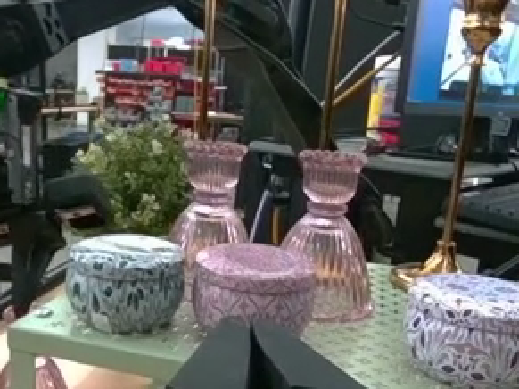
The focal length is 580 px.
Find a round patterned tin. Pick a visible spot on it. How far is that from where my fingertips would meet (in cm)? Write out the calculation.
Where the fingertips would meet: at (251, 342), depth ≈ 11.0 cm
Round patterned tin: at (127, 268), depth ≈ 31.1 cm
Ahead = object depth − fingertip depth = 31.1 − 11.0 = 20.1 cm
Right of the fingertips ≈ -4.8 cm
Down from the fingertips ≈ -0.5 cm
Distance = √(ahead² + right² + down²) = √(20.1² + (-4.8)² + (-0.5)²) = 20.7 cm
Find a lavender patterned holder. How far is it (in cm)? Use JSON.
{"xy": [480, 318], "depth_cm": 27.4}
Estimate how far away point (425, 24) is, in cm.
87.0
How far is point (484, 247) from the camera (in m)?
0.90
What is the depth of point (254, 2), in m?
0.59
